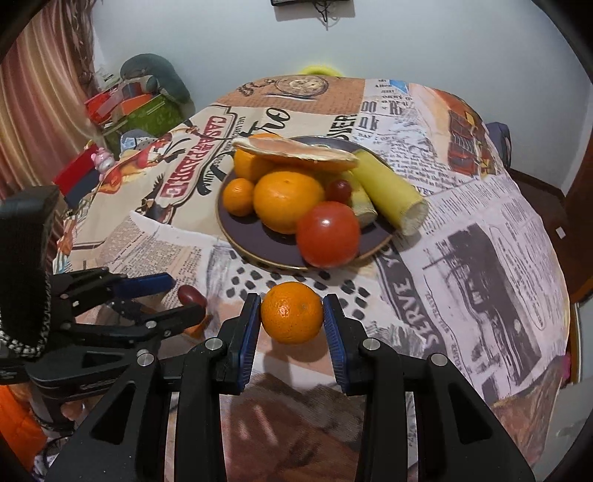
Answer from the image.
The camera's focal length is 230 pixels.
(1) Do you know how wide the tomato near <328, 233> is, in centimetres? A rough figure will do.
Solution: 5 centimetres.
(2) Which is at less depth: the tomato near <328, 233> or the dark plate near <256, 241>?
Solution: The tomato.
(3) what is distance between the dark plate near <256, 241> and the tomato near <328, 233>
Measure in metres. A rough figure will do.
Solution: 0.08 metres.
